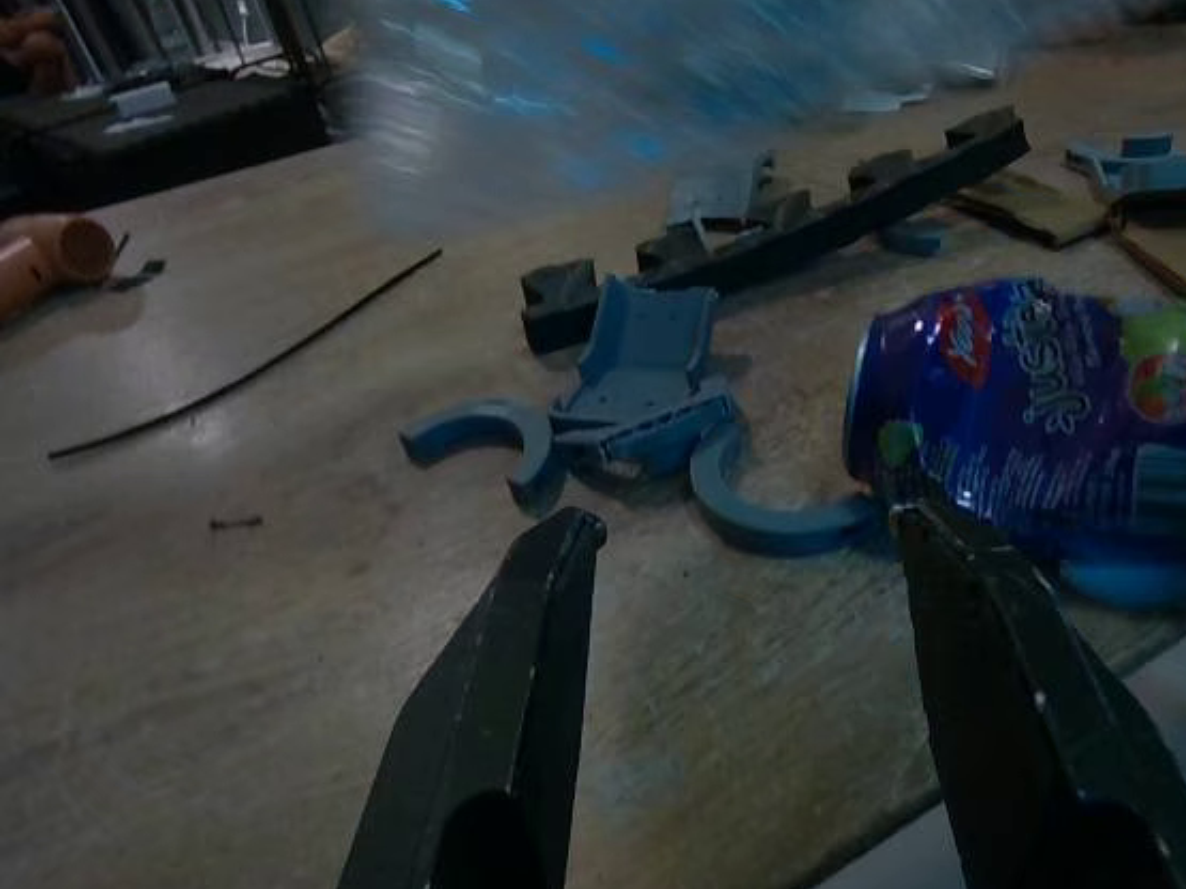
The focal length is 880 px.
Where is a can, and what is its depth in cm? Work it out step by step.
Position in the image: (1118, 432)
Edges: (1057, 557), (1093, 297)
Apparent size = sqrt((1093 - 1057)^2 + (557 - 297)^2) = 262 px
True size ≈ 6.6 cm
Distance from the camera = focal length * true size / apparent size = 880 * 6.6 / 262 = 22.2 cm
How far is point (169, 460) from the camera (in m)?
0.346
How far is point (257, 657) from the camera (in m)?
0.251
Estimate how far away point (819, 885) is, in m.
0.176
